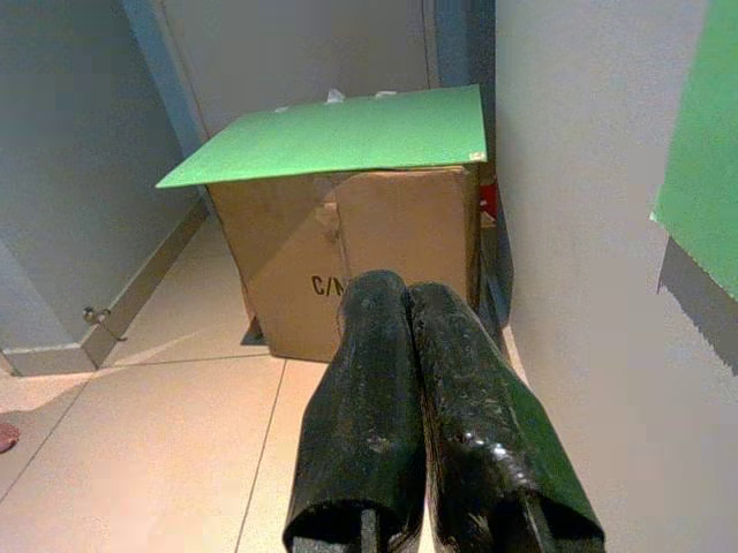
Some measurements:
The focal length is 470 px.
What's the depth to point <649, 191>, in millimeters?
Depth: 338 mm.
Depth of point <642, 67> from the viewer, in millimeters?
Looks like 329 mm.
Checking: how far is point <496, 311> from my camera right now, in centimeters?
About 101.8 cm from the camera.
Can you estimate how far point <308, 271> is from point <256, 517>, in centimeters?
Somewhere around 46.3 cm.
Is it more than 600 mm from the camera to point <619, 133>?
Nope
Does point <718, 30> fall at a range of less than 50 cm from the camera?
Yep
